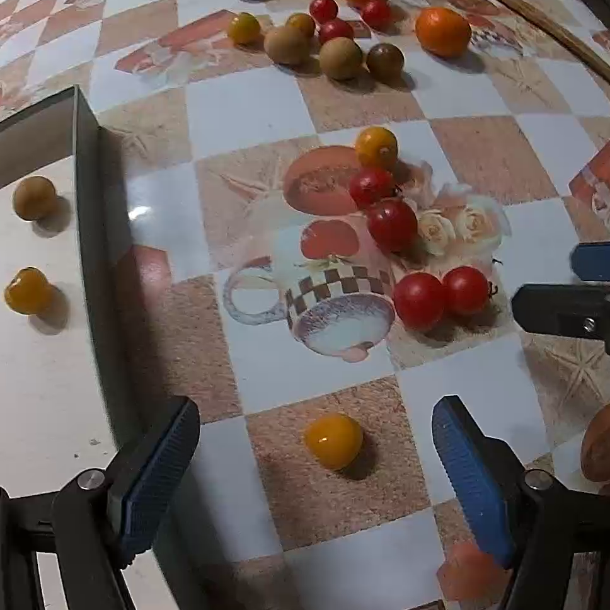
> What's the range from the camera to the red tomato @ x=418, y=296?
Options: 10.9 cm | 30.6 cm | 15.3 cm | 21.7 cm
15.3 cm
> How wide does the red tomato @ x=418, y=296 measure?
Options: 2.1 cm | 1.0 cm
2.1 cm
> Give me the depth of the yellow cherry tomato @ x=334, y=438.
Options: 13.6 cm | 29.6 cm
13.6 cm
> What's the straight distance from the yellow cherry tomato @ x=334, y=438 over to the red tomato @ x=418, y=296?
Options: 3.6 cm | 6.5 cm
6.5 cm
